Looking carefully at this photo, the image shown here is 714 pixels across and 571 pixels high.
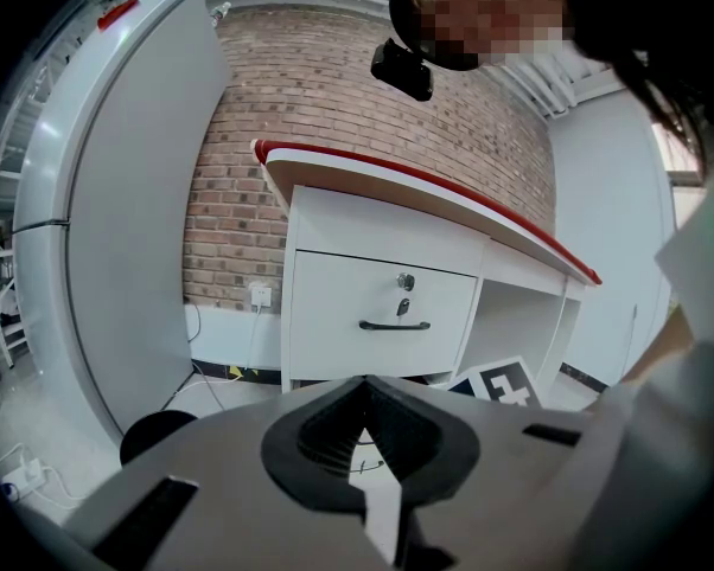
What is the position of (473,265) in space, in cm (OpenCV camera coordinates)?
(20.0, -3.4, 27.4)

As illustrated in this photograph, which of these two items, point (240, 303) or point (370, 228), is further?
point (240, 303)

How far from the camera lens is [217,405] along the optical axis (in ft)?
1.857

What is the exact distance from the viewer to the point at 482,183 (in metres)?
0.879

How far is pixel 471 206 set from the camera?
0.184 meters

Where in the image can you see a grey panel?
(120, 223)

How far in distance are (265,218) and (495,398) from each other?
0.853m

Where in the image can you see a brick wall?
(331, 95)

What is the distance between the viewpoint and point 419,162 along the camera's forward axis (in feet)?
2.557

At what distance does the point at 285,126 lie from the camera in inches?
24.31

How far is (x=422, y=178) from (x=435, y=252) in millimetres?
116

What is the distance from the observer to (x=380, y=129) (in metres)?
0.707

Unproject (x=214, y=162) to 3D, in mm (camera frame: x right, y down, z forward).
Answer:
(-640, -554, 580)

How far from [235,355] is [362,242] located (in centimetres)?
86.0

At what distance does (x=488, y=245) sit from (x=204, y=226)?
99.7cm

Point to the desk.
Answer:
[380,301]

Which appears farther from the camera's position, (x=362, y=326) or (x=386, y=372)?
(x=386, y=372)

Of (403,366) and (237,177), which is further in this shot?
(237,177)

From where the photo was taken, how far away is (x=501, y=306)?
661 millimetres

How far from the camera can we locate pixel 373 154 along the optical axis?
727 mm
